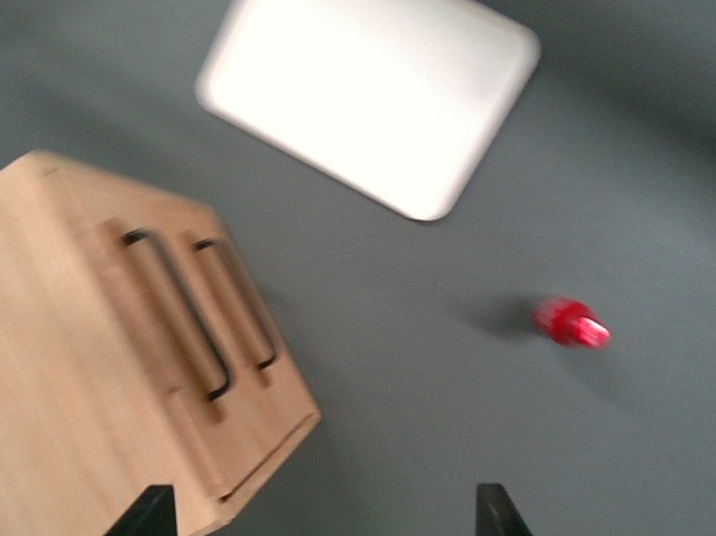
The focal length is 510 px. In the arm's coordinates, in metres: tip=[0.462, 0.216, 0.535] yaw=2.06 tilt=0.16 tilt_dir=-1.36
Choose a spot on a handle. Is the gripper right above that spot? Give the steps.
Handle: pixel (133, 237)
Going straight down, the gripper lands at: (412, 322)
Error right in the picture ≈ -0.243 m
Error up in the picture ≈ 0.105 m
Picture right, in the arm's axes = (cos(yaw), sin(yaw)) = (cos(2.06), sin(2.06)) = (-0.470, 0.883)
Picture up, in the arm's axes = (-sin(yaw), cos(yaw)) = (-0.883, -0.470)
Move = error right × picture right + error up × picture up = -0.243 × (-0.470, 0.883) + 0.105 × (-0.883, -0.470) = (0.021, -0.264) m
Goal = tip + move = (0.462, 0.216) + (0.021, -0.264) = (0.483, -0.048) m
Distance to move = √(0.021² + (-0.264)²) = 0.265 m
Lined up (within 0.02 m)? 0.265 ≥ 0.02, so no
